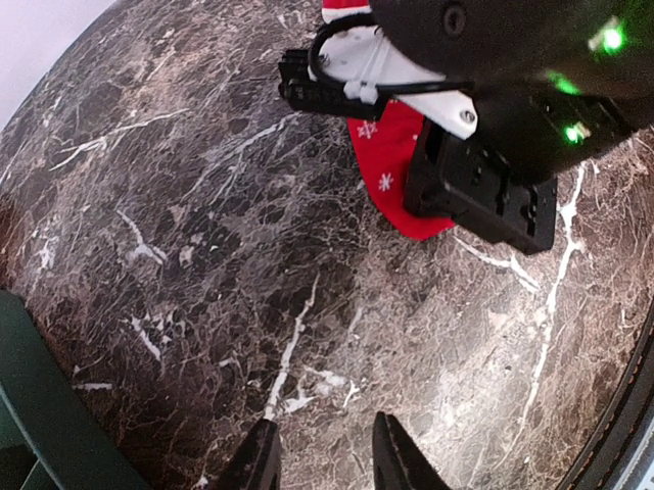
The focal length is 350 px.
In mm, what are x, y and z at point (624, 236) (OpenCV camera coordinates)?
(252, -8, 211)

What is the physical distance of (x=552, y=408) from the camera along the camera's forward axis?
7.53 inches

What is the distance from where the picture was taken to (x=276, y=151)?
0.848 feet

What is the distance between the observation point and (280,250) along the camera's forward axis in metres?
0.24

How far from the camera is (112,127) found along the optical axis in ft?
0.94

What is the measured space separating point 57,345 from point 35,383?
6.0 cm

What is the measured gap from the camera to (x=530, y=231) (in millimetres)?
131

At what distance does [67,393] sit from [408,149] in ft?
1.06

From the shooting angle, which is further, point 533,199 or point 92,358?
point 92,358

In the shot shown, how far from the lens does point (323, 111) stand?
0.16 m

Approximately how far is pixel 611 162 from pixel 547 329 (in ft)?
0.54

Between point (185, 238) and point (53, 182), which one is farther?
point (53, 182)

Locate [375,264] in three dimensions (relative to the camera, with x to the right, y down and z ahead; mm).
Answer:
(38, 12, 230)

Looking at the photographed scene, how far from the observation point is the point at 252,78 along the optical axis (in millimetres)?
280

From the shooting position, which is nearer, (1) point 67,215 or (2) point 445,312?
(2) point 445,312

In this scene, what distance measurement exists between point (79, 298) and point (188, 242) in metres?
0.12

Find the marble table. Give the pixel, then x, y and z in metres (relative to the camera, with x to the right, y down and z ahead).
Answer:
[204, 255], at (-0.082, 0.007, 0.245)

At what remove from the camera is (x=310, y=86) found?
0.15m
